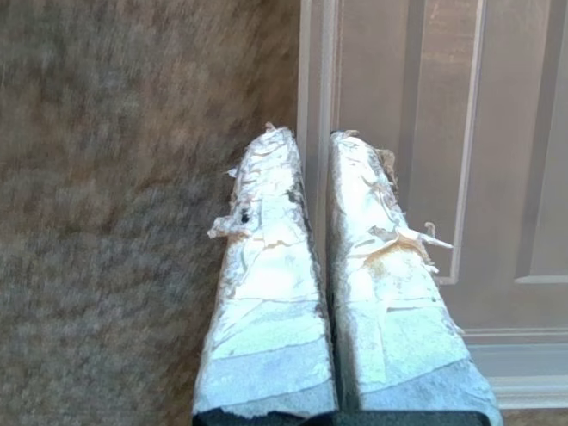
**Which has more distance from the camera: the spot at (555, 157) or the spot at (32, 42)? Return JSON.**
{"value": "spot at (555, 157)"}

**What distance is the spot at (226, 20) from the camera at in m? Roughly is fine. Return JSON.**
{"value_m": 0.14}

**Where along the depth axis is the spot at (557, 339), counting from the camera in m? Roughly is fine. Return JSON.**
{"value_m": 0.17}

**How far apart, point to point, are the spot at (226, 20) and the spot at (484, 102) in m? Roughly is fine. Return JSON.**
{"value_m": 0.07}

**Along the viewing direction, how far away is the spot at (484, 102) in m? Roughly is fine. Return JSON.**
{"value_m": 0.15}

